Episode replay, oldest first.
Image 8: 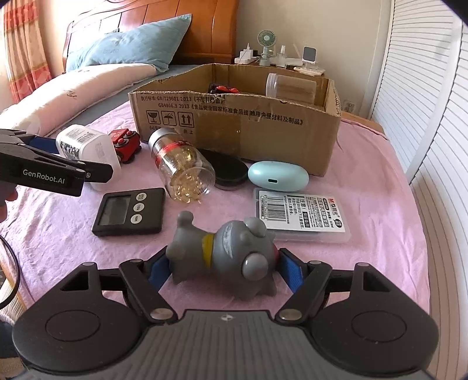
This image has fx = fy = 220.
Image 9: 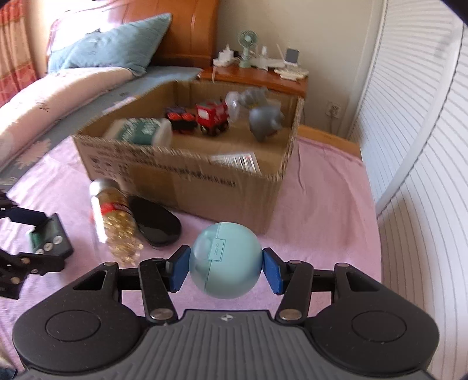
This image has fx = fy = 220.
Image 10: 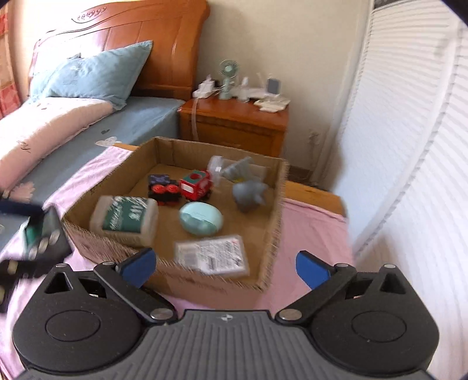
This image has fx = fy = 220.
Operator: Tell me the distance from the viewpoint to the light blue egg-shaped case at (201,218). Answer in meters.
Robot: 0.282 m
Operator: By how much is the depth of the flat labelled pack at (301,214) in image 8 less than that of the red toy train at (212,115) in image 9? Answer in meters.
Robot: 0.114 m
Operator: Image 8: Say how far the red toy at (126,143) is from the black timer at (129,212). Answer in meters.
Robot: 0.105 m
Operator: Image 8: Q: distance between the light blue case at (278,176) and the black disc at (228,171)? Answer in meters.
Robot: 0.055 m
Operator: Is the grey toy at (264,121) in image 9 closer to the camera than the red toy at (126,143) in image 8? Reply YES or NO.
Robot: NO
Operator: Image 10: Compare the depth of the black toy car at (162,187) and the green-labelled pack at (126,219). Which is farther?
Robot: the black toy car
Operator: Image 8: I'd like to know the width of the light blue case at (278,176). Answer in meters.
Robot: 0.026 m
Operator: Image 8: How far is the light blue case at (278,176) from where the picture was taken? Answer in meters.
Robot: 0.184 m
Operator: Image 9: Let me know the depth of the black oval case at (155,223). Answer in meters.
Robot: 0.212 m
